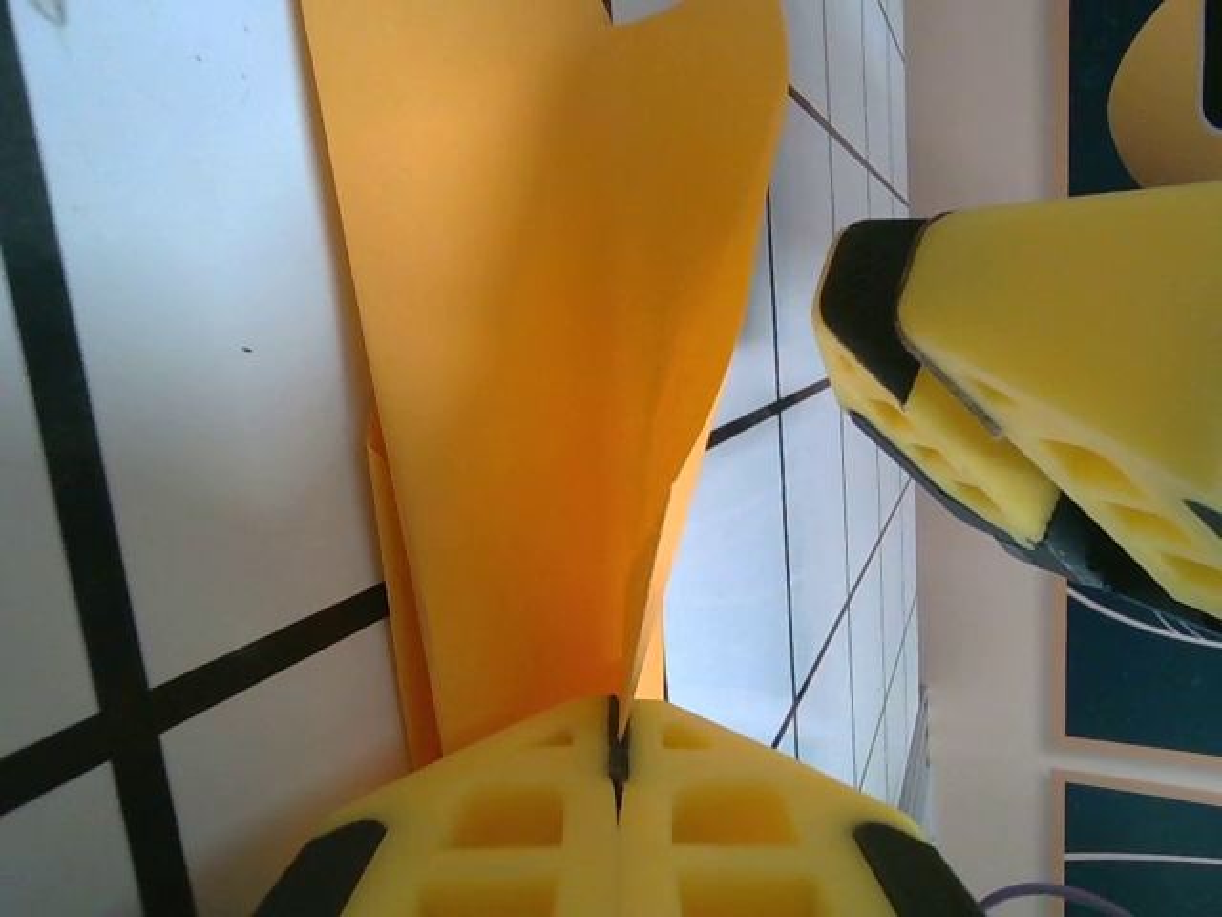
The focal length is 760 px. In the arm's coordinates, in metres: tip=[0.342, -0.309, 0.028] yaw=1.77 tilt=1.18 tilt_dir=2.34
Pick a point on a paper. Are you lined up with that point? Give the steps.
Paper: at (548, 167)
Going straight down, the gripper lands at: (527, 724)
Error right in the image: about 0.004 m
Error up in the image: about 0.078 m
Image right, in the arm's axes = (cos(yaw), sin(yaw)) = (cos(1.77), sin(1.77)) = (-0.198, 0.980)
Image up, in the arm's axes = (-sin(yaw), cos(yaw)) = (-0.980, -0.198)
Move = error right * image right + error up * image up = 0.004 * (-0.198, 0.980) + 0.078 * (-0.980, -0.198) = (-0.077, -0.012) m
Target = tip + move = (0.342, -0.309) + (-0.077, -0.012) = (0.265, -0.321) m
Length of the move = sqrt((-0.077)^2 + (-0.012)^2) = 0.078 m
Lined up (within 0.02 m)? 0.078 >= 0.02, so no
